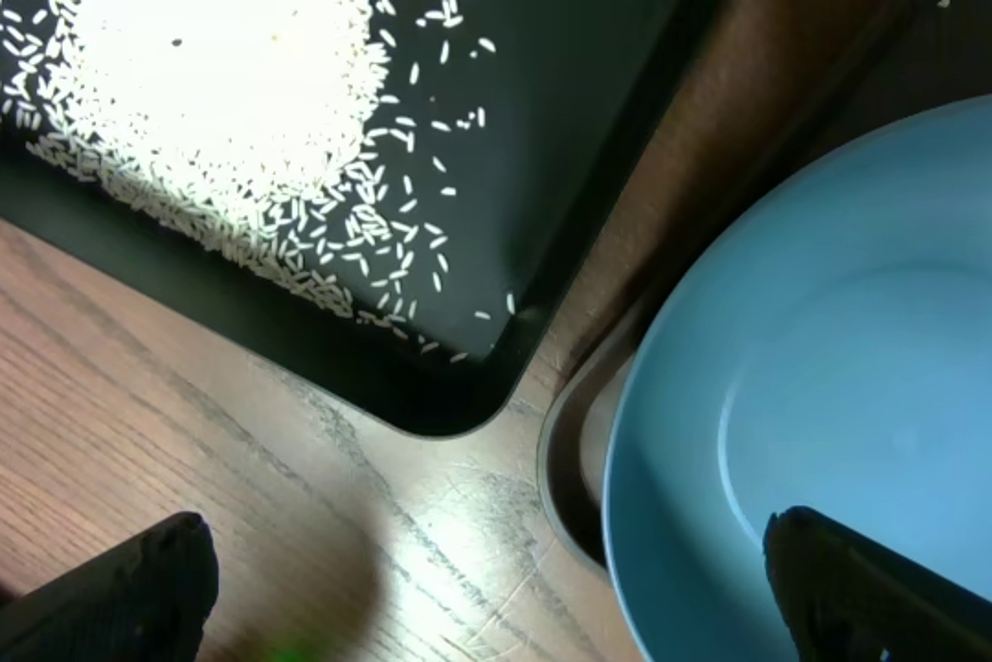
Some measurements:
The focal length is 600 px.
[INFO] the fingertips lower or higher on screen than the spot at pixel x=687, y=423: lower
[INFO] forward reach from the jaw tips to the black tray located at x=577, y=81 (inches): 5.1
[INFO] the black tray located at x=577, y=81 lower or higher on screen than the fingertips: higher
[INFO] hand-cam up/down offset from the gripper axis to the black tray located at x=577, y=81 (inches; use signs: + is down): -2.4
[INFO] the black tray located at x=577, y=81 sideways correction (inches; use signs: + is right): 1.1
